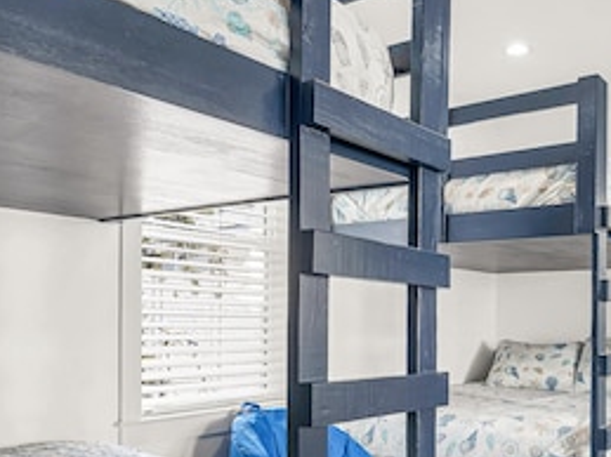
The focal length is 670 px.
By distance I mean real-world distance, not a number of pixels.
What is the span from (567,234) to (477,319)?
2.16 metres

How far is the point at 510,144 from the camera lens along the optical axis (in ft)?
15.3

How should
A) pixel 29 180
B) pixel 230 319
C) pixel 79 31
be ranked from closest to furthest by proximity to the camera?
pixel 79 31 < pixel 29 180 < pixel 230 319

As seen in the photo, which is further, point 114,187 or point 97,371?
point 97,371

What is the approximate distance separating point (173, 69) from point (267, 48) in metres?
0.22

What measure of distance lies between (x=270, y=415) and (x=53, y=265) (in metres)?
0.98

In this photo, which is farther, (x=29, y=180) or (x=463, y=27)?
(x=463, y=27)

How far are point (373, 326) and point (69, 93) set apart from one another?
2.76 m

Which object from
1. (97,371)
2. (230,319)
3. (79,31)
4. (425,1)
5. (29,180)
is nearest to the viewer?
(79,31)

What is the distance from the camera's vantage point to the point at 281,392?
10.6 feet

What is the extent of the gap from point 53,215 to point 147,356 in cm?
66

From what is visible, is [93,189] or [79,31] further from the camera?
[93,189]

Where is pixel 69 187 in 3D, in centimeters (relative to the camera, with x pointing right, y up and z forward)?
(-61, 9, 199)

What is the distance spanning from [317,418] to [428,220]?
1.78 feet

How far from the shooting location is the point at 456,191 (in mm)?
2805

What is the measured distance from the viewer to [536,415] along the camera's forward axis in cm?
286

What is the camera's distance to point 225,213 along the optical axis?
3187 mm

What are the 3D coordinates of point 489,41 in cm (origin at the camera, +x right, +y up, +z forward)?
(98, 97, 357)

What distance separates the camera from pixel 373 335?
145 inches

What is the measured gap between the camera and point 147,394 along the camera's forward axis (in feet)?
9.18

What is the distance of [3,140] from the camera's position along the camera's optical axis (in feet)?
4.84

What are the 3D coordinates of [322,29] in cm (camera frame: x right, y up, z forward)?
(4, 36, 130)

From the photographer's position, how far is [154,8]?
1.10 meters
